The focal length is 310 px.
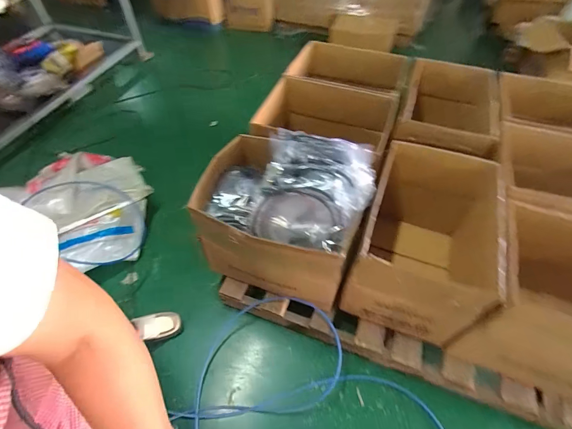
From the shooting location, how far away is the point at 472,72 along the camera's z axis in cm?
136.1

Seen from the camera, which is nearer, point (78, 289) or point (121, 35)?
point (78, 289)

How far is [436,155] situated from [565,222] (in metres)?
0.410

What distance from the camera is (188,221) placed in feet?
4.560

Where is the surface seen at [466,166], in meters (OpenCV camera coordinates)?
(0.613, -0.164, 1.058)

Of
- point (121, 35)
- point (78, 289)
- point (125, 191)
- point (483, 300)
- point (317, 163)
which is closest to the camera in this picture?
point (78, 289)

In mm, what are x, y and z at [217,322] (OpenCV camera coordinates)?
(-264, 419, 1206)

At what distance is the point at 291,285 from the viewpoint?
1.010 metres

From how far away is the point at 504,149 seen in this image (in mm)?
1096

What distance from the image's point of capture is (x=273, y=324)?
3.936 ft

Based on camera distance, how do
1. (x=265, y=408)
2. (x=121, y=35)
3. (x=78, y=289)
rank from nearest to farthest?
(x=78, y=289) < (x=265, y=408) < (x=121, y=35)

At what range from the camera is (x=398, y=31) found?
2.339 m

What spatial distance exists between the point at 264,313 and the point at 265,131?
0.661 meters

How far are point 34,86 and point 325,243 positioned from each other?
230.3 centimetres

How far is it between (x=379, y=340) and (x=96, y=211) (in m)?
1.199

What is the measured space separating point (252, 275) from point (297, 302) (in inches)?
7.58

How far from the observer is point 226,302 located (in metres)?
1.217

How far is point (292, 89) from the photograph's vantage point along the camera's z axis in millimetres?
1268

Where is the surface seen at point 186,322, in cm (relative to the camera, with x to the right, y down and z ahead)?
(-38.9, 42.4, 122.1)

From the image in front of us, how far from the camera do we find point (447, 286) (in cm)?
75.5

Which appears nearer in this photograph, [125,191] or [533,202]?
[533,202]

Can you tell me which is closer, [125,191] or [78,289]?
[78,289]

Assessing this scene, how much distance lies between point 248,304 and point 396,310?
0.514 metres
